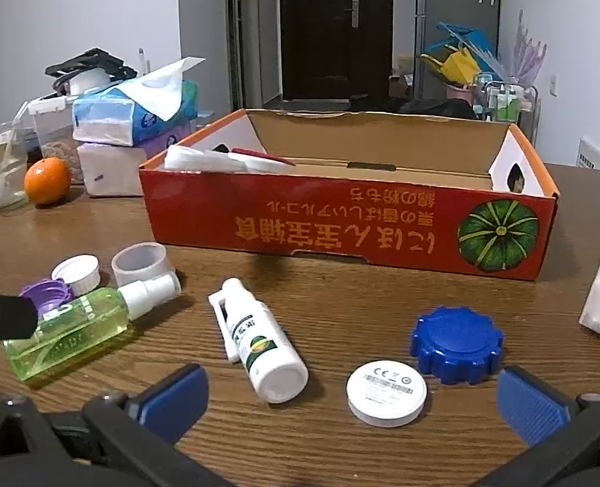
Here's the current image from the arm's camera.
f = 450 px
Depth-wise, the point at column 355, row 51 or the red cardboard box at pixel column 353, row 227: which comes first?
red cardboard box at pixel column 353, row 227
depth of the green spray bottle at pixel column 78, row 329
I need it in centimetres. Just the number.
25.1
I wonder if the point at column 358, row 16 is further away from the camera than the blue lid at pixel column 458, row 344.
yes
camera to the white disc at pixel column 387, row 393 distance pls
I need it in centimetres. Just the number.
21.3
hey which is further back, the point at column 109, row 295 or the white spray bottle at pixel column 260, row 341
point at column 109, row 295
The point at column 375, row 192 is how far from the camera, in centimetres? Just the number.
30.4
